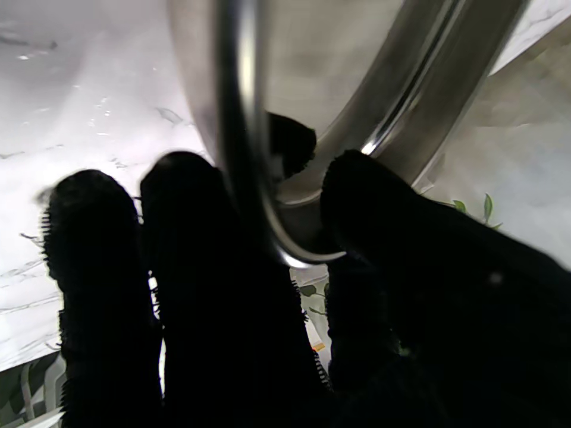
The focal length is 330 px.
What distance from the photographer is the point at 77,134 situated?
0.131 metres

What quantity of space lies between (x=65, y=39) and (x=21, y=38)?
0.037 ft

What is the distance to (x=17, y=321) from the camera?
0.248 meters

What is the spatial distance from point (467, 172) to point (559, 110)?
0.511 ft

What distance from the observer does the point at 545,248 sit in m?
0.500

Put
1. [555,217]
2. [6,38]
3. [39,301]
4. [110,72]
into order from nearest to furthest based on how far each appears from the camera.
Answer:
[6,38] → [110,72] → [39,301] → [555,217]

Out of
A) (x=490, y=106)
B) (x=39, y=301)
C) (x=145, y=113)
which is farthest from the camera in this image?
(x=490, y=106)

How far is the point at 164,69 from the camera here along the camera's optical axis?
129mm

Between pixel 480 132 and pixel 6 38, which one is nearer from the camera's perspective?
pixel 6 38

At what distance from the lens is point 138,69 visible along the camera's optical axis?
0.122 m

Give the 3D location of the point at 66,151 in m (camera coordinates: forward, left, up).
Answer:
(0.136, 0.092, 0.026)

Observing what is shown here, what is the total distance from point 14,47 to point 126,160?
0.072 m

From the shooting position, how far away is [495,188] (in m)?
0.540

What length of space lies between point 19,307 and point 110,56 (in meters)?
0.216

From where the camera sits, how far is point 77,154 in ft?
0.461

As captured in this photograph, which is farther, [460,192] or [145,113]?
[460,192]

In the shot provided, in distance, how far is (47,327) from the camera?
29.3 centimetres

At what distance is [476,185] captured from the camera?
0.553 metres

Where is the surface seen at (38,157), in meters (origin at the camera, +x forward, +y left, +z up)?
(0.130, 0.100, 0.023)

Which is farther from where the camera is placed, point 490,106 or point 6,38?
point 490,106

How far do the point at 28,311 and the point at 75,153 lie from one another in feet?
0.591

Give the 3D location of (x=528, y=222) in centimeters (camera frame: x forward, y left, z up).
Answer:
(51.3, -38.5, -1.4)
